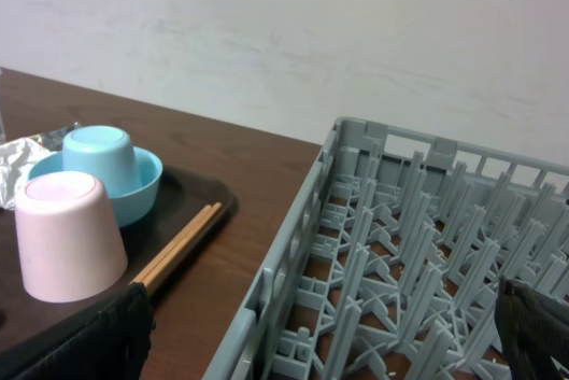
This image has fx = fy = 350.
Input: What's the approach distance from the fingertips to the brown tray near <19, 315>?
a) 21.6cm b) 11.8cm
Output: b) 11.8cm
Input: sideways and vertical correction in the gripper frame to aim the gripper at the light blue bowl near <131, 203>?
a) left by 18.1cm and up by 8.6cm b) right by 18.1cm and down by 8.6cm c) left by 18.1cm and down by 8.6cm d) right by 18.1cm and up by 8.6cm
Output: c) left by 18.1cm and down by 8.6cm
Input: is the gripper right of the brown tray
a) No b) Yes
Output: b) Yes
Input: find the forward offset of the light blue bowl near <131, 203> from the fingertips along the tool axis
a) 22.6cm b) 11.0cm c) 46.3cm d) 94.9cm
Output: a) 22.6cm
